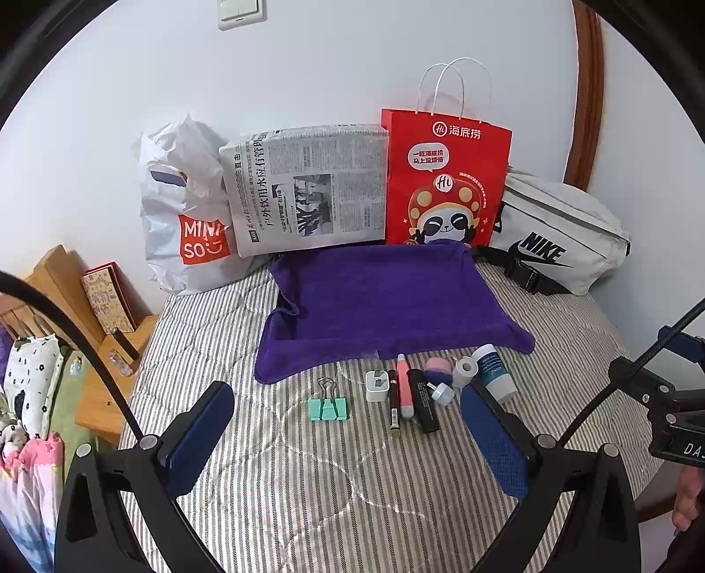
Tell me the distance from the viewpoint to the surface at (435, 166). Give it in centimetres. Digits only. 39.5
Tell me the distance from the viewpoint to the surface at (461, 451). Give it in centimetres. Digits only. 25.1
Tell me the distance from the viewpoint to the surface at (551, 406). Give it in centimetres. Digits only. 27.2
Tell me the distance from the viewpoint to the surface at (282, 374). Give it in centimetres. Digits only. 32.8
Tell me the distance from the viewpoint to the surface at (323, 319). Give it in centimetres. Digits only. 39.6
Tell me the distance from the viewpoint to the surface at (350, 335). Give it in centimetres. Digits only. 37.3
